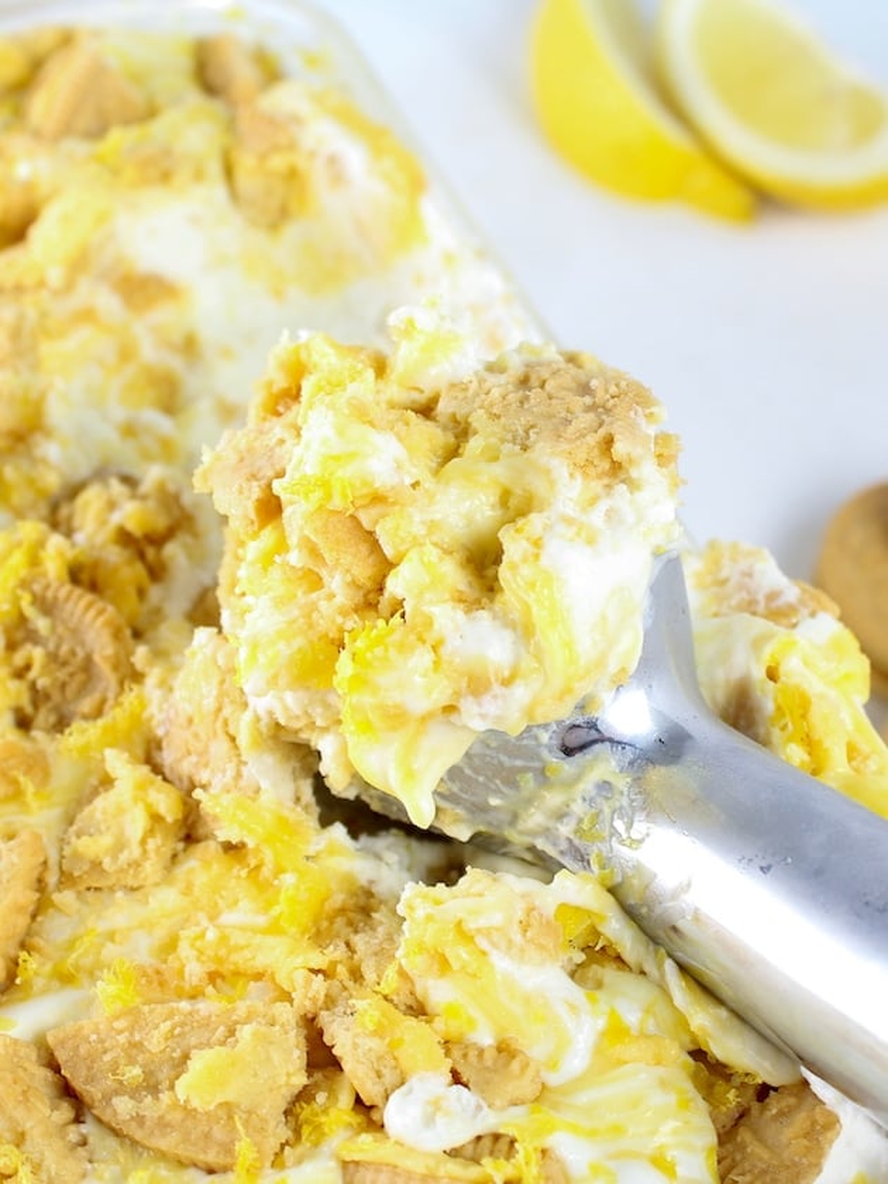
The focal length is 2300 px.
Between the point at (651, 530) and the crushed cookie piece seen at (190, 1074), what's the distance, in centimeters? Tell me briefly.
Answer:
approx 10.8 cm
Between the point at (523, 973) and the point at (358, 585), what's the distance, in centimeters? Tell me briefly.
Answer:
approx 6.5 cm
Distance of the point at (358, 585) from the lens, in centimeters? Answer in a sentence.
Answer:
Its depth is about 35.4 cm.
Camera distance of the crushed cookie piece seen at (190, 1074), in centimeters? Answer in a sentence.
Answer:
It's roughly 34.5 cm from the lens.
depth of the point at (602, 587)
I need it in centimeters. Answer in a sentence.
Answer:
Its depth is about 34.8 cm.
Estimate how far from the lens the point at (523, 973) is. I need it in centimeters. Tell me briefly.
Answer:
Depth: 35.5 cm.
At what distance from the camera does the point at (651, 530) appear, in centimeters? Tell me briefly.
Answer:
Approximately 35.6 cm.
